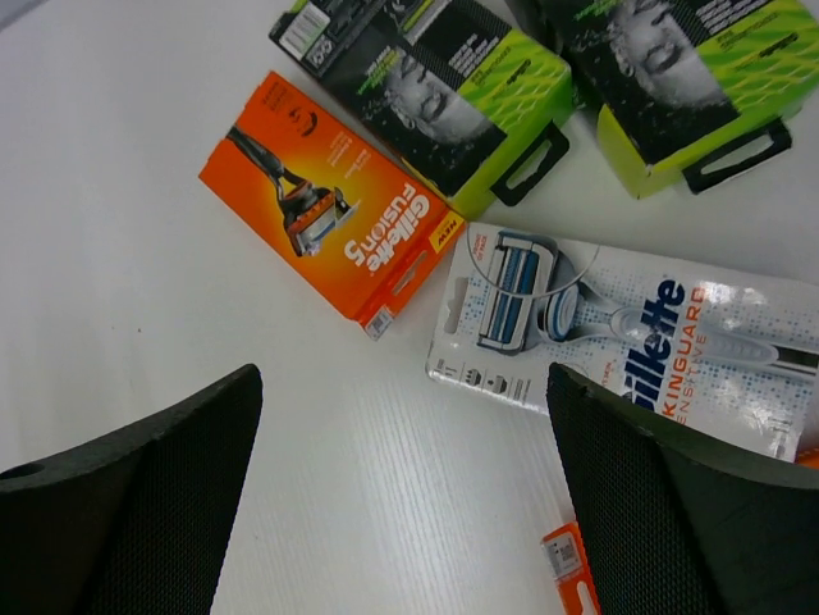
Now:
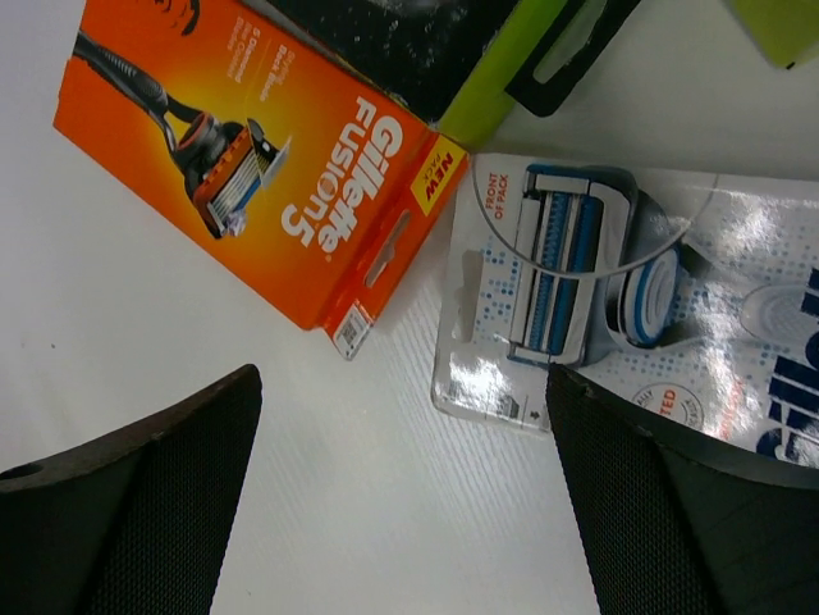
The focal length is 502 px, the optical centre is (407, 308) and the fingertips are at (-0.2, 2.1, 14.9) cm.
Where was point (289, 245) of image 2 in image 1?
[347, 264]
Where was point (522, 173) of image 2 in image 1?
[495, 235]
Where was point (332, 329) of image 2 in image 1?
[365, 322]
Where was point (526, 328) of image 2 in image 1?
[490, 326]
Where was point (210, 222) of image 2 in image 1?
[296, 246]
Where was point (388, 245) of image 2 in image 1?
[410, 270]
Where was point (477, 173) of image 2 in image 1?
[470, 233]
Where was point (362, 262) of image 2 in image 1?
[392, 280]
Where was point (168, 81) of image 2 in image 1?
[286, 160]
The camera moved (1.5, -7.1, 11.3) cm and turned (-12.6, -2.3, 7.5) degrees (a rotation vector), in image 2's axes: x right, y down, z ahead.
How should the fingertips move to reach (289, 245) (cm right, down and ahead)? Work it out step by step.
In image 1: (347, 264)
Lens distortion: small
Without the rotation = (347, 264) rotated by (12.6, 2.3, -7.5) degrees = (352, 157)
Parallax in y = 157 - 245 = -88 px
Pixels from centre = 157 - 308 = -151 px
Depth = (focal length × move down - pixels from centre × move ahead) / parallax = (502 × (-7.1) - (-151) × 11.3) / (-88) = (-3564.2 - (-1706.3)) / (-88) = -1857.9 / (-88) = 21.1 cm
Right of the camera = (x - centre x) × depth / focal length = (289 - 407) × 21.1 / 502 = -5.0 cm
Down from the camera = (y - centre y) × depth / focal length = (245 - 308) × 21.1 / 502 = -2.6 cm
Offset = (right, down, depth) - fingertips = (-5.0, -2.6, 21.1) - (-0.2, 2.1, 14.9) = (-4.8, -4.7, 6.2) cm
Would closing now pinch that exact spot? no
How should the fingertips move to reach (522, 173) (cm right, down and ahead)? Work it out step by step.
In image 1: (495, 235)
Lens distortion: small
Without the rotation = (495, 235) rotated by (12.6, 2.3, -7.5) degrees = (503, 102)
Parallax in y = 102 - 173 = -71 px
Pixels from centre = 102 - 308 = -206 px
Depth = (focal length × move down - pixels from centre × move ahead) / parallax = (502 × (-7.1) - (-206) × 11.3) / (-71) = (-3564.2 - (-2327.8)) / (-71) = -1236.4 / (-71) = 17.4 cm
Right of the camera = (x - centre x) × depth / focal length = (522 - 407) × 17.4 / 502 = 4.0 cm
Down from the camera = (y - centre y) × depth / focal length = (173 - 308) × 17.4 / 502 = -4.7 cm
Offset = (right, down, depth) - fingertips = (4.0, -4.7, 17.4) - (-0.2, 2.1, 14.9) = (4.2, -6.8, 2.5) cm
Would closing now pinch that exact spot? no
